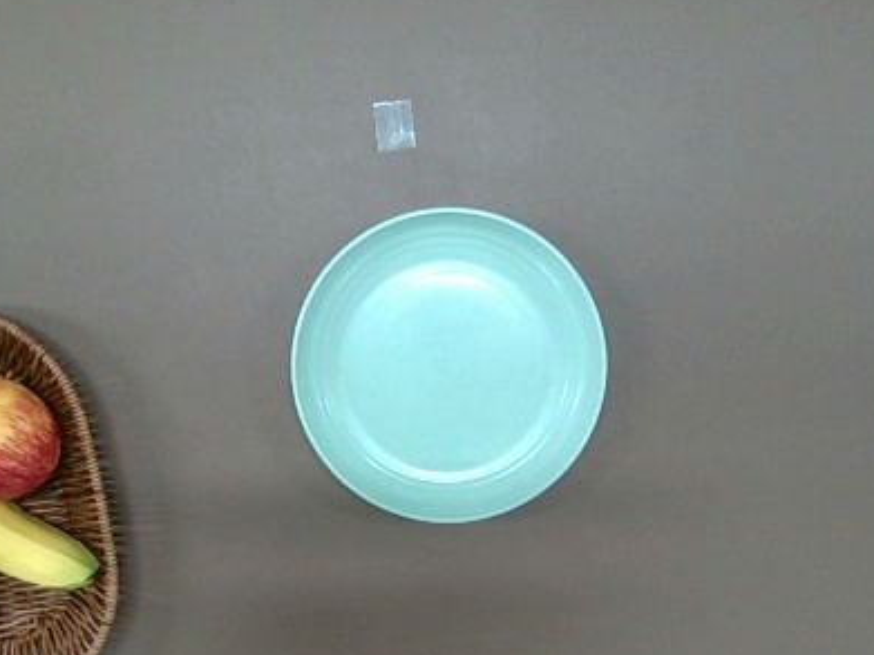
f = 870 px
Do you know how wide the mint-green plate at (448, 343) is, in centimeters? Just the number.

19.5

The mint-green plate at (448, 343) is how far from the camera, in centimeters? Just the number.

55.9

